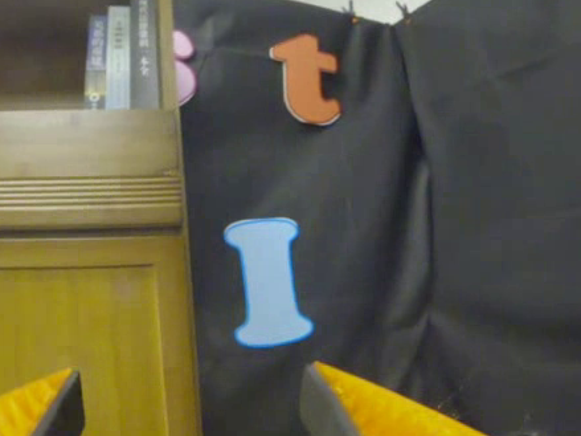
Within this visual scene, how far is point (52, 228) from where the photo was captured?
0.357 m

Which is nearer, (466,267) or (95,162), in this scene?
(95,162)

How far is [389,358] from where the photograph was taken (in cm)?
103.6

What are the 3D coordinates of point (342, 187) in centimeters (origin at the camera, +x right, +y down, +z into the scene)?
(13.5, -8.6, 108.2)

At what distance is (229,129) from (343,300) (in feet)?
1.786

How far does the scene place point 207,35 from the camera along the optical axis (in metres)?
1.004

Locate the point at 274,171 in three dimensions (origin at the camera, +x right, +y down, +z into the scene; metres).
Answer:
(-0.037, -0.127, 1.020)

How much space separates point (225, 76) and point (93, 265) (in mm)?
779

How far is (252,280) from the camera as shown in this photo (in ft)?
3.033

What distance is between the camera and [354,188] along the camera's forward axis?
42.95 inches

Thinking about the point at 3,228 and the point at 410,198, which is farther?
the point at 410,198

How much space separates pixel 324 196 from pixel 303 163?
0.354 ft

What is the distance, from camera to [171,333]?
1.299ft

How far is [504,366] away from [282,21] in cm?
120.5

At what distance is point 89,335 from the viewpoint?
36.6 centimetres

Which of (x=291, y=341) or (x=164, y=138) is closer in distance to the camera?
(x=164, y=138)

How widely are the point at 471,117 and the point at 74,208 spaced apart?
1021mm

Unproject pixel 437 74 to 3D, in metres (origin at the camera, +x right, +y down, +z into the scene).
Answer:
(0.460, -0.463, 1.148)

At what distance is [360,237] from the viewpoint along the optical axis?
106.5 centimetres

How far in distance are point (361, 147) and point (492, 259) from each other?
0.480 meters

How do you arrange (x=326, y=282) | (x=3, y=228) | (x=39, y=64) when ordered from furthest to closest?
1. (x=326, y=282)
2. (x=39, y=64)
3. (x=3, y=228)

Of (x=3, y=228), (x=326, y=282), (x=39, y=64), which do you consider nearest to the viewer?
(x=3, y=228)

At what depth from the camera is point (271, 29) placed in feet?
3.657
